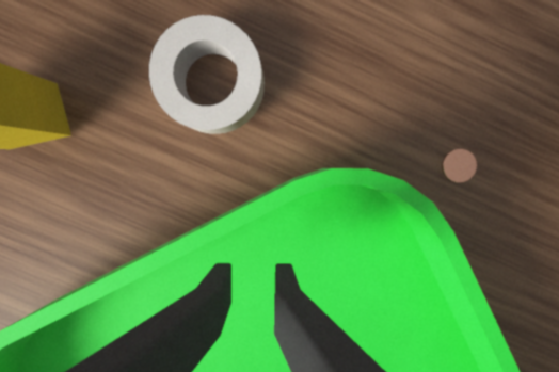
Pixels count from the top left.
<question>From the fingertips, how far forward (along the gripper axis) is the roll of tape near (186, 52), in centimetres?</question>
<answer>About 3cm, forward only.</answer>
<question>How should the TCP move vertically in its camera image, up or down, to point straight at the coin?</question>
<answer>Up, as the camera sees it.</answer>
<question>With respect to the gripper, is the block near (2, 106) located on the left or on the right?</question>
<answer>Going by the photo, left.</answer>
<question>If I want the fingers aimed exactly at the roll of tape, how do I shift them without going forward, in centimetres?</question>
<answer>Move 4cm left and 11cm up to align with the roll of tape.</answer>
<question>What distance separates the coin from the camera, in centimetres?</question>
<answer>Roughly 18cm.</answer>
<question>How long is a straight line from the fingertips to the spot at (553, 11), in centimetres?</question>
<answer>It measures 22cm.</answer>
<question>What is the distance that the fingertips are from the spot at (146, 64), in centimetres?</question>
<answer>13cm from the fingertips.</answer>
